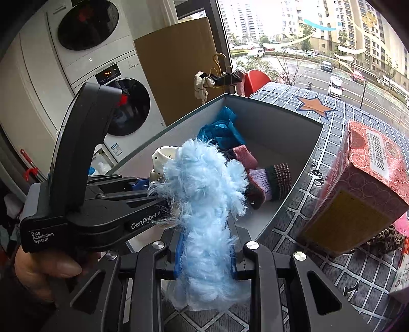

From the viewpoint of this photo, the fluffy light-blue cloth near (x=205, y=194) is 9.8 cm away.
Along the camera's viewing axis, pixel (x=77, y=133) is 6.1 cm out.
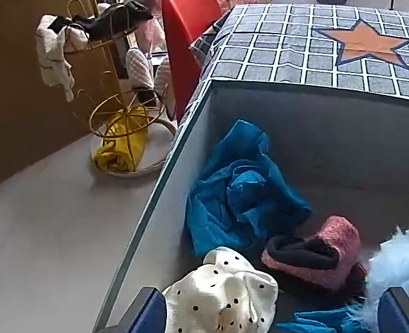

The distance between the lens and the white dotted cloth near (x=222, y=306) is 15.8 cm.
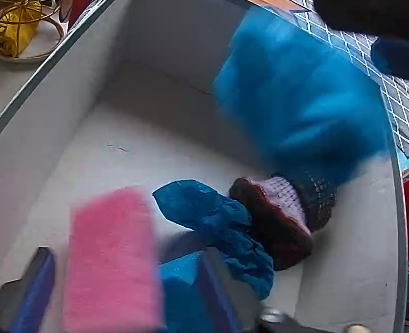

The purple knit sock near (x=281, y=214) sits 18.0 cm from the camera.
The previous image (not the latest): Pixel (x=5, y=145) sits 116.0 cm from the camera.
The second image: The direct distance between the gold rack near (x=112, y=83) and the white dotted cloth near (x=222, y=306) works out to 114.6 cm.
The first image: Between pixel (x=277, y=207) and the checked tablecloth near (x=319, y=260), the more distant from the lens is pixel (x=277, y=207).
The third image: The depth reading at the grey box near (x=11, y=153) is 10.9 cm.
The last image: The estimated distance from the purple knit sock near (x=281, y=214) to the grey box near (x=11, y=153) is 14.6 cm.
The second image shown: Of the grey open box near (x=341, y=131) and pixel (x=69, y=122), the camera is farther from pixel (x=69, y=122).
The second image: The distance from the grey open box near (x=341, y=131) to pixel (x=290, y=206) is 6.9 cm.
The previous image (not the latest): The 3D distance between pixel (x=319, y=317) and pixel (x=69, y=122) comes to 120.7 cm.
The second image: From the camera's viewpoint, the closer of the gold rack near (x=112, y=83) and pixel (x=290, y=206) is pixel (x=290, y=206).
